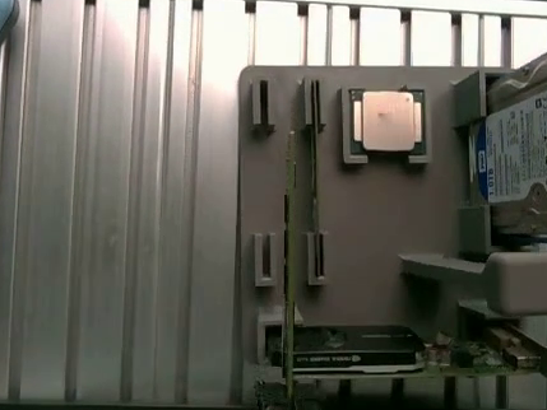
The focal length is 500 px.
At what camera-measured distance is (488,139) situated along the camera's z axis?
341 mm

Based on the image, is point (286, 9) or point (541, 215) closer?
point (541, 215)

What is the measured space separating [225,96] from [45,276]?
0.185m

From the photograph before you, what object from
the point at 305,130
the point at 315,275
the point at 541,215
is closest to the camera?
the point at 541,215

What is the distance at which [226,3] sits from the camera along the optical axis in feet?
1.243

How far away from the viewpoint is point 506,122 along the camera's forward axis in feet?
1.042

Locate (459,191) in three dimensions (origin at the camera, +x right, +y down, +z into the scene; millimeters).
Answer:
(138, -10, 374)

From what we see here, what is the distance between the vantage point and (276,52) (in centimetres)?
37.9

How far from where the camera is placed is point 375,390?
37.1 centimetres

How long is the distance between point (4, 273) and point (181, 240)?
0.422ft

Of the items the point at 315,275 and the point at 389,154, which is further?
the point at 389,154

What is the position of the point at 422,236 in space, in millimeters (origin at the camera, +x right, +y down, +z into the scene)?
(109, 23, 370)

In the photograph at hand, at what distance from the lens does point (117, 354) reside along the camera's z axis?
35.5cm

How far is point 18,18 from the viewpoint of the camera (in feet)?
1.201

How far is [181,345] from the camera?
1.178 ft

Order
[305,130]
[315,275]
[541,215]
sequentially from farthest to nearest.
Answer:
[305,130], [315,275], [541,215]

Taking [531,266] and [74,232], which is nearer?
[531,266]

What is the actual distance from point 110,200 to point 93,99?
0.076m

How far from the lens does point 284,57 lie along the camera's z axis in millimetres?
379

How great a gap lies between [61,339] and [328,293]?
7.62 inches

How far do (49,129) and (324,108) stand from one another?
0.201 metres

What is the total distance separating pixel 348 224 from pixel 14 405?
26.8 centimetres

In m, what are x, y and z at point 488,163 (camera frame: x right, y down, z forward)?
(0.145, -0.028, 0.341)
